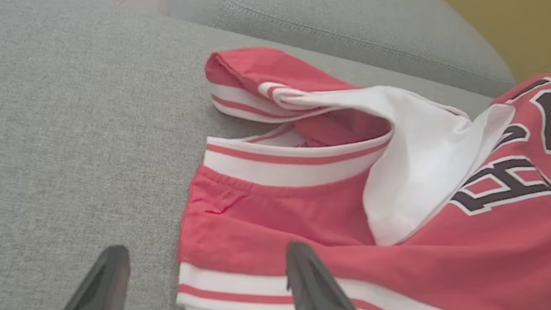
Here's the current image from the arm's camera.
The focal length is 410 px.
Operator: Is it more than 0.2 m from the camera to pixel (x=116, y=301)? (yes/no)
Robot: No.
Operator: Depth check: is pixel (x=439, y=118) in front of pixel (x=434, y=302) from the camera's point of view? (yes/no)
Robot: No.
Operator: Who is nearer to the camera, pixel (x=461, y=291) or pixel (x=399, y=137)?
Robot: pixel (x=461, y=291)
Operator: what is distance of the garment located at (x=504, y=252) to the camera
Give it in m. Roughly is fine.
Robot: 0.19
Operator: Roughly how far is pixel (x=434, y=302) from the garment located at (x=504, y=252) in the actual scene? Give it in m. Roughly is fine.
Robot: 0.04
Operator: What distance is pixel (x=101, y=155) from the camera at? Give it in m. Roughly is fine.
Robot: 0.19
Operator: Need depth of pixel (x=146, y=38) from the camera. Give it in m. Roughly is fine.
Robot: 0.32
